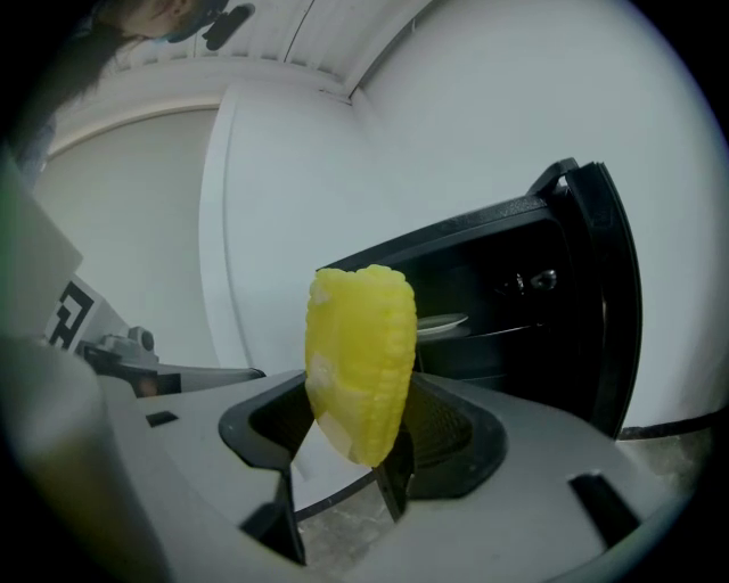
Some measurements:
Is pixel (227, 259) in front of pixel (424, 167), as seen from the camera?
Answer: Yes.
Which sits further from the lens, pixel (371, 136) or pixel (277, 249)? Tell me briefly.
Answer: When pixel (277, 249) and pixel (371, 136) are compared by camera distance, the farther is pixel (371, 136).
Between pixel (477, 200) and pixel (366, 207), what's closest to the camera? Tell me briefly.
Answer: Comparing pixel (477, 200) and pixel (366, 207), the smaller distance from the camera belongs to pixel (477, 200).
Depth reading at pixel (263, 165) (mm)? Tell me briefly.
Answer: The estimated depth of pixel (263, 165) from the camera is 643mm.
